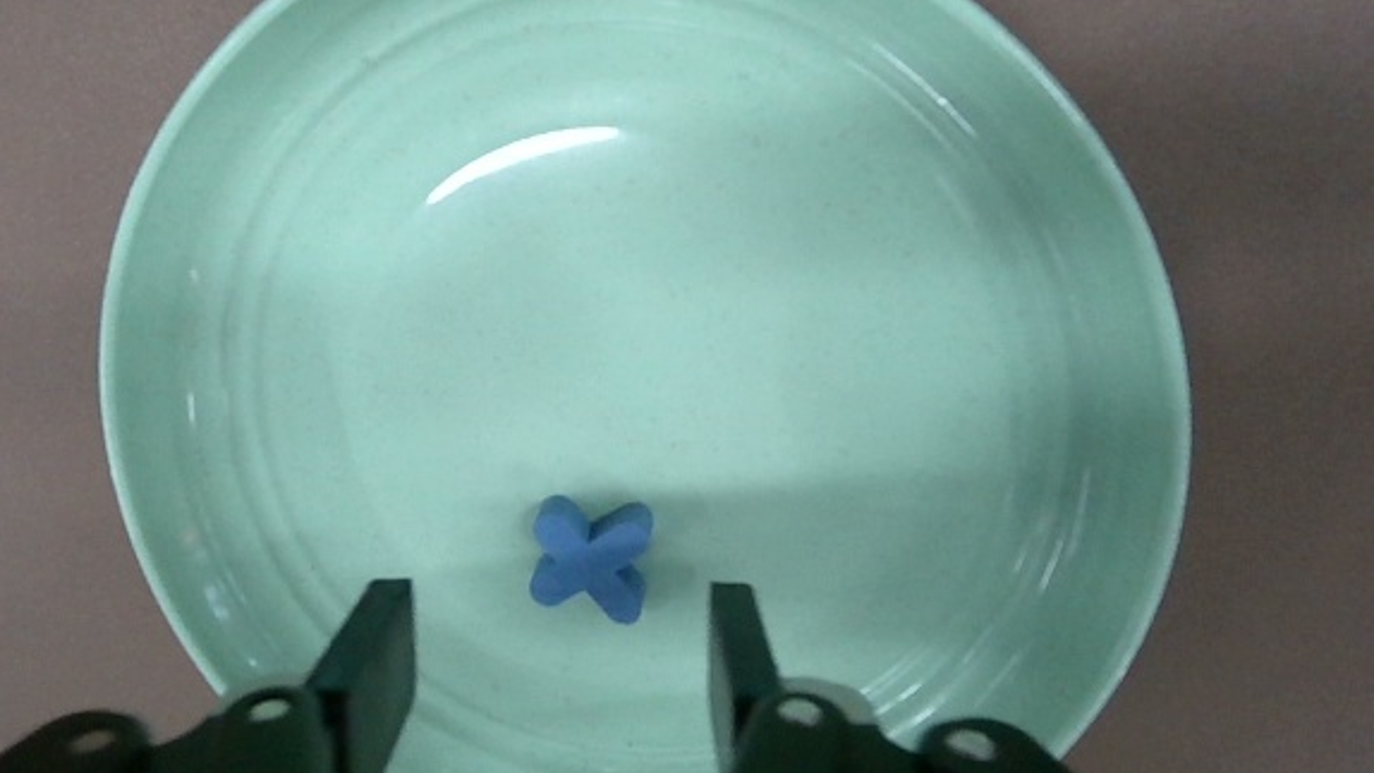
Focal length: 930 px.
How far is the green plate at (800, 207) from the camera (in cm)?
17.1
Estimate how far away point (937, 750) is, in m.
0.106
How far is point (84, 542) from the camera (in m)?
0.226
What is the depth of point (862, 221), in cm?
17.2
